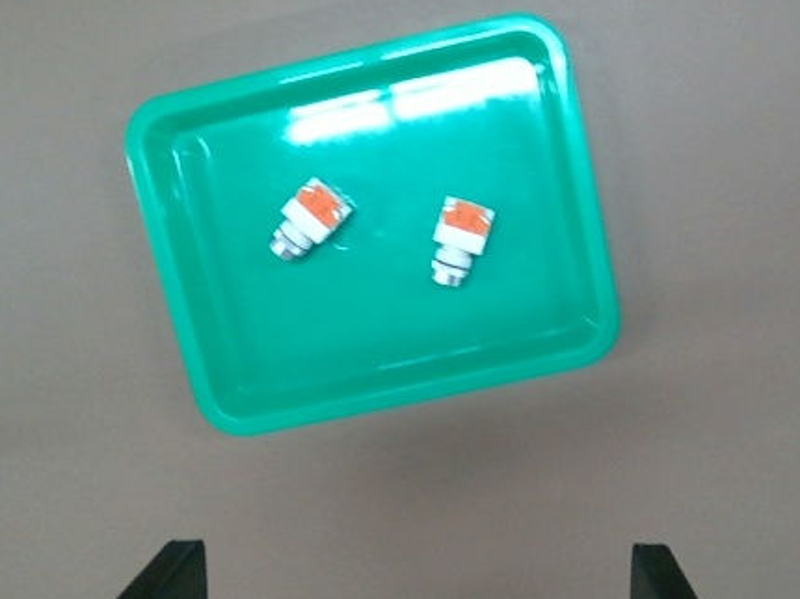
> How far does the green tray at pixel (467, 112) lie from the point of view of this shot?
The distance from the camera to the green tray at pixel (467, 112) is 0.546 meters.
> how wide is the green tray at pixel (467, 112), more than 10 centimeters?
Yes
